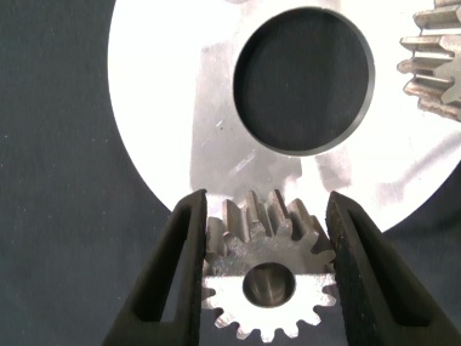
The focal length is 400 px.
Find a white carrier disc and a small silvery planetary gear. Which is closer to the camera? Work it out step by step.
White carrier disc: pixel (185, 108), depth ~ 14.0 cm
Small silvery planetary gear: pixel (267, 284), depth ~ 11.6 cm
Comparison: 11.6 < 14.0
Closer to the camera: small silvery planetary gear
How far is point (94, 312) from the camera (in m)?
0.184
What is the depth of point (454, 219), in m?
0.173
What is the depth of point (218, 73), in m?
0.137
